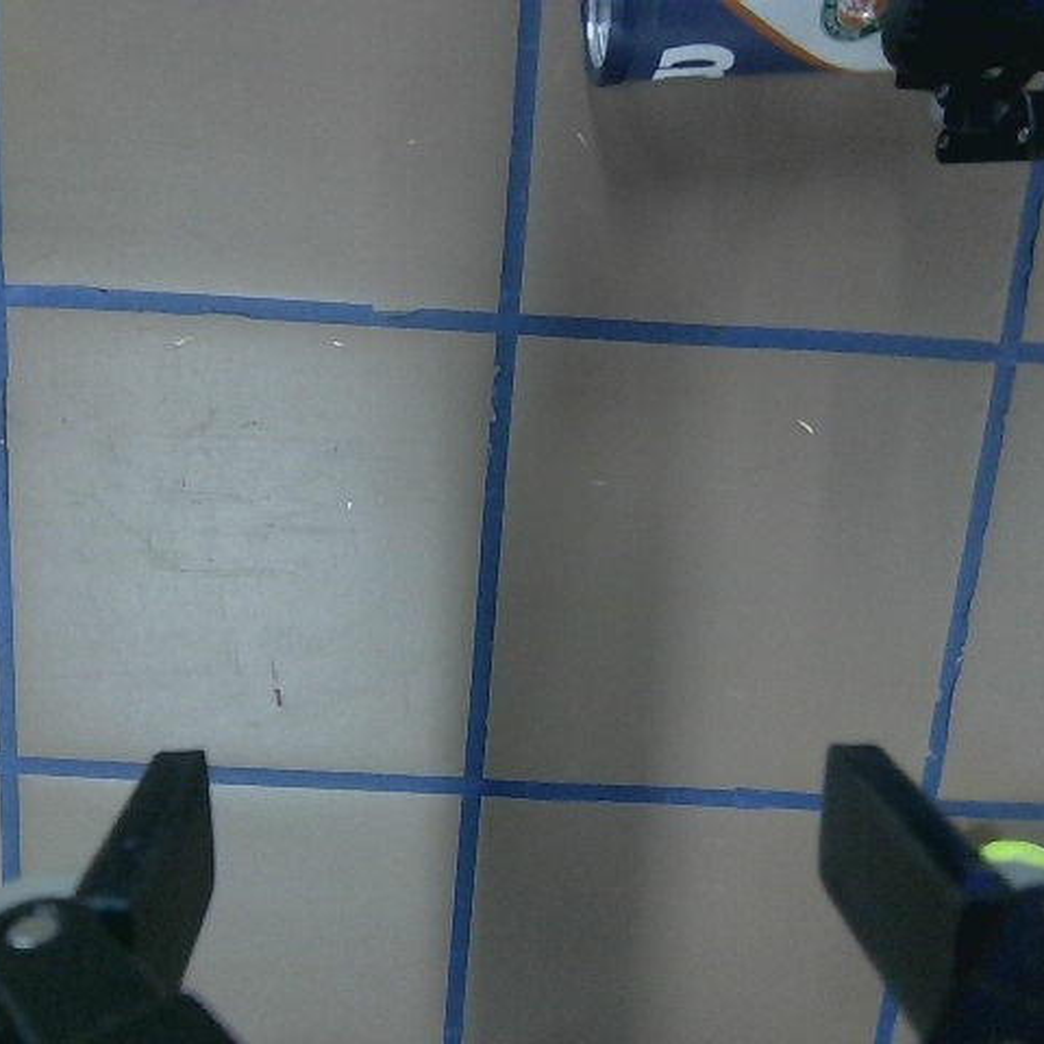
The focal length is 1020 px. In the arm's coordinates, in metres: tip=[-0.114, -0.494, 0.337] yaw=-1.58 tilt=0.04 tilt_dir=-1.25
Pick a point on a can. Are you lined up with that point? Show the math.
Can: at (634, 38)
Going straight down, the gripper lands at: (458, 462)
Gap right in the picture ≈ 0.067 m
Gap up in the picture ≈ 0.173 m
Picture right, in the arm's axes = (cos(yaw), sin(yaw)) = (cos(-1.58), sin(-1.58)) = (-0.009, -1.000)
Picture up, in the arm's axes = (-sin(yaw), cos(yaw)) = (1.000, -0.009)
Move = gap right × picture right + gap up × picture up = 0.067 × (-0.009, -1.000) + 0.173 × (1.000, -0.009) = (0.172, -0.069) m
Target = tip + move = (-0.114, -0.494) + (0.172, -0.069) = (0.058, -0.563) m
Length of the move = √(0.172² + (-0.069)²) = 0.185 m
Lined up (within 0.02 m)? 0.185 ≥ 0.02, so no
